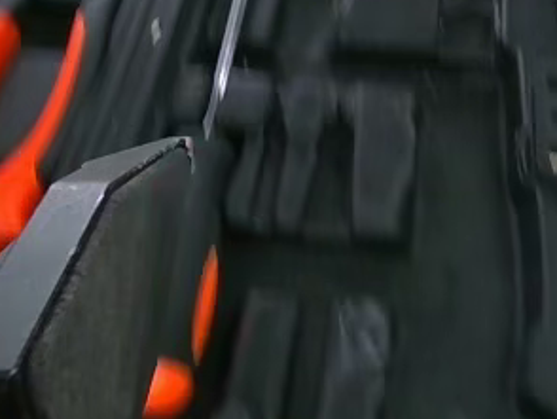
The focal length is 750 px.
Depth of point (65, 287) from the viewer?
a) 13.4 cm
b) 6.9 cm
b) 6.9 cm
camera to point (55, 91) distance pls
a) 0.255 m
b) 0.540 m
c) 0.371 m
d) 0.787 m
a) 0.255 m
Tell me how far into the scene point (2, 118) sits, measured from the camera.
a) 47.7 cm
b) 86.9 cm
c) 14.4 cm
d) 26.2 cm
d) 26.2 cm
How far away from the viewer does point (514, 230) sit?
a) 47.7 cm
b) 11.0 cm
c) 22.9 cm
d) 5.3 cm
c) 22.9 cm
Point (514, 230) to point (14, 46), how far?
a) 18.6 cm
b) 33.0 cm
a) 18.6 cm
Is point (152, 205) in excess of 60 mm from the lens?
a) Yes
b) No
a) Yes
